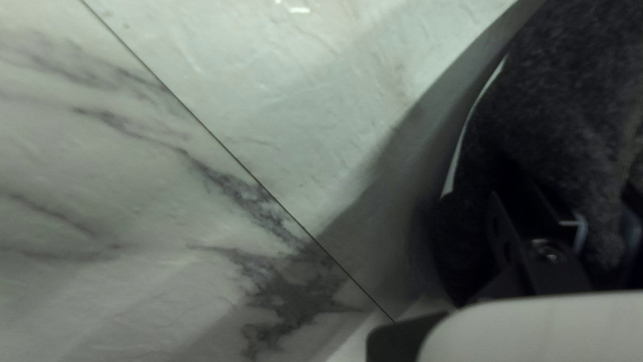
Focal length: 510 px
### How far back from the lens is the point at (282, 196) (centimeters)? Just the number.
15.9

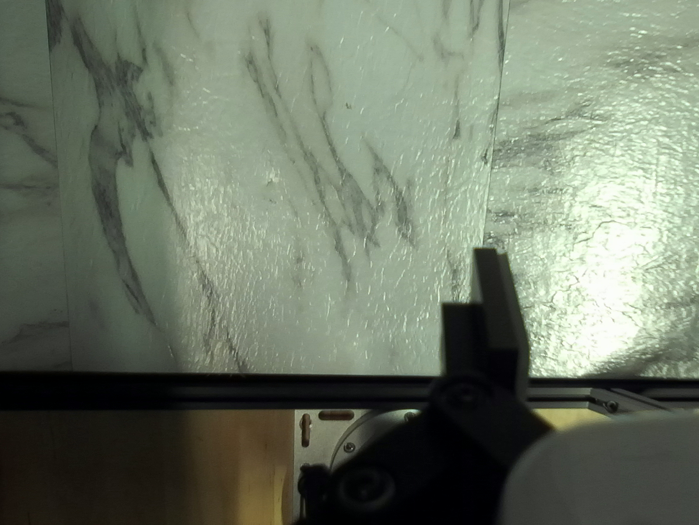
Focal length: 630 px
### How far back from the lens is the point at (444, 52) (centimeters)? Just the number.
45.2

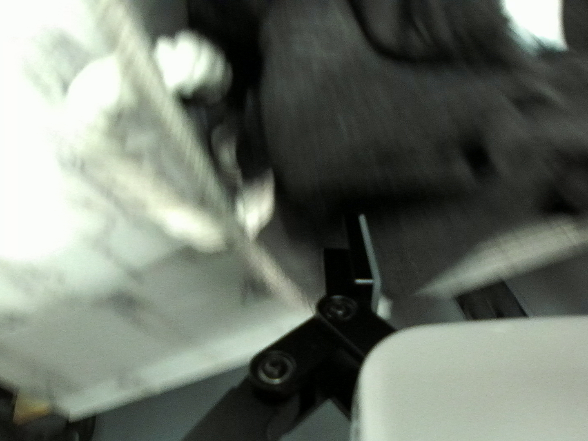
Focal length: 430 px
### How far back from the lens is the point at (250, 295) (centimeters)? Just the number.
36.5

